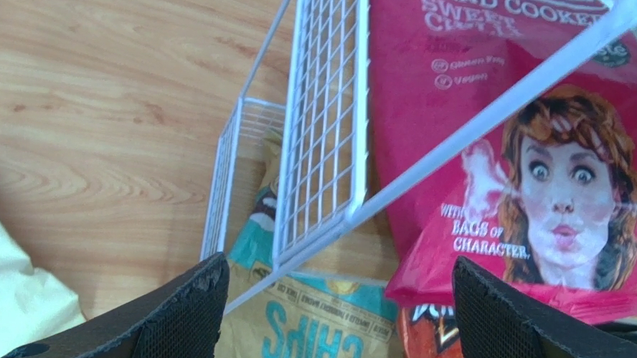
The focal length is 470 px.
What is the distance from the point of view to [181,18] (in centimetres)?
52.6

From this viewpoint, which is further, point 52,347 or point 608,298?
point 608,298

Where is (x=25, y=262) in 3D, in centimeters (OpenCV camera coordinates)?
(-19.8, 5.6, 31.9)

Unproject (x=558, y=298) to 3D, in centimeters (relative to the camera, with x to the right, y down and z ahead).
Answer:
(11.7, 5.8, 21.8)

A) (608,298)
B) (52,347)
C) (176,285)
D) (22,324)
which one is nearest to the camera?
(52,347)

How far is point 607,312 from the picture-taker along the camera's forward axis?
230 millimetres

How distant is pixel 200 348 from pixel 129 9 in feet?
1.55

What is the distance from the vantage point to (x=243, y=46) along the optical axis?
0.54 metres

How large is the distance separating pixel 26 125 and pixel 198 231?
17.2 centimetres

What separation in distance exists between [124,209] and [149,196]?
25 mm

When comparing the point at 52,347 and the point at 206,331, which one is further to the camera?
the point at 206,331

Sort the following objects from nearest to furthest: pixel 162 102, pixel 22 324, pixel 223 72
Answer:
pixel 22 324 → pixel 162 102 → pixel 223 72

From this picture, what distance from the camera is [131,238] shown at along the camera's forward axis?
1.367ft

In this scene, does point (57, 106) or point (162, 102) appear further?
point (162, 102)

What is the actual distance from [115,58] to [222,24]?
12.6 cm

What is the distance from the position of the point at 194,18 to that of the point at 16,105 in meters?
0.20

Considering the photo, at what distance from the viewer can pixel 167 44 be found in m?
0.51

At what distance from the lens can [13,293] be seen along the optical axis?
11.88 inches

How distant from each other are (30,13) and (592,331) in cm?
53.1

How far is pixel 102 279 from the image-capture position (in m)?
0.39

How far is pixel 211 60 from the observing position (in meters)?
0.52

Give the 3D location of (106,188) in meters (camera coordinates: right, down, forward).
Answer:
(-0.189, 0.009, 0.425)

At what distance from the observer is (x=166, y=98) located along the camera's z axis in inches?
18.94
